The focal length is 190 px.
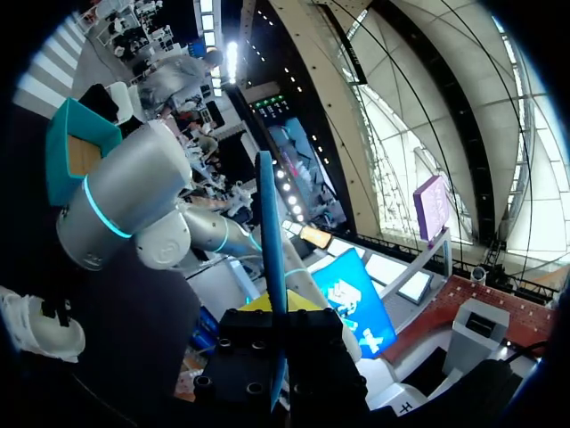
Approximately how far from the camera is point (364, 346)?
4.036 ft

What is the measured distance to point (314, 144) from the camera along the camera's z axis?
19.447 ft

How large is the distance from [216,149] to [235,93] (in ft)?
8.00

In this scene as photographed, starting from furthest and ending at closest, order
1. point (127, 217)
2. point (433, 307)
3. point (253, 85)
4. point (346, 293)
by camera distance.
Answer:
point (253, 85) > point (433, 307) > point (346, 293) > point (127, 217)

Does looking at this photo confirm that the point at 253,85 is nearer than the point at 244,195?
No

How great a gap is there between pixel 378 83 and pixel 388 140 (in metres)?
1.69

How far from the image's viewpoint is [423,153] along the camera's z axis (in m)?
3.52

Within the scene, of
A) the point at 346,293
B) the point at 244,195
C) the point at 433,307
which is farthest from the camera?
the point at 244,195

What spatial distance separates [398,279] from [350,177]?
442.3 centimetres

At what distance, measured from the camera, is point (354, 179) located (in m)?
5.58

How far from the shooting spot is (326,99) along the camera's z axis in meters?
4.71

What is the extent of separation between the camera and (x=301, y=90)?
5.11 metres

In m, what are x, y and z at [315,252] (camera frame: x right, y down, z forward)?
(1.007, 1.058, 5.710)

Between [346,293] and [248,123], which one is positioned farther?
[248,123]

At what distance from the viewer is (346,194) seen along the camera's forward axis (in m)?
6.02

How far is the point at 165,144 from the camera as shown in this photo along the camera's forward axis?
150mm

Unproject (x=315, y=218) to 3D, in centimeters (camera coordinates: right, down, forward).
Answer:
(110.6, 1.2, 634.3)

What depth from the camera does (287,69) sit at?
494.0 centimetres

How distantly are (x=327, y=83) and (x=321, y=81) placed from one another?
0.583 feet

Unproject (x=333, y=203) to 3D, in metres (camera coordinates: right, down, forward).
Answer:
(1.744, -0.512, 6.356)

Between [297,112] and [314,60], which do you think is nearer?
[314,60]

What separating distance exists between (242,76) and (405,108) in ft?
16.93

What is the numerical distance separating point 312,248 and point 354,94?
505.8 cm
